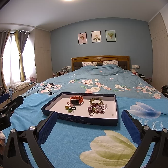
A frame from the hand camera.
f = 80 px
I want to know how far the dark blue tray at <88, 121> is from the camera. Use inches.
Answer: Estimated at 9.0 inches.
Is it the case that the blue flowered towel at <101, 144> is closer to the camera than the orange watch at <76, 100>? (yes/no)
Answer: yes
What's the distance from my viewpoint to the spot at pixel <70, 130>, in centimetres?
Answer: That's 21.5 centimetres.
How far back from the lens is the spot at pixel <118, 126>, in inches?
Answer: Roughly 8.1 inches from the viewpoint.
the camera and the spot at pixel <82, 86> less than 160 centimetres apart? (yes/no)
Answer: yes
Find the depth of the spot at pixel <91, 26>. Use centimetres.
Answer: The spot at pixel <91, 26> sits about 208.6 centimetres away.
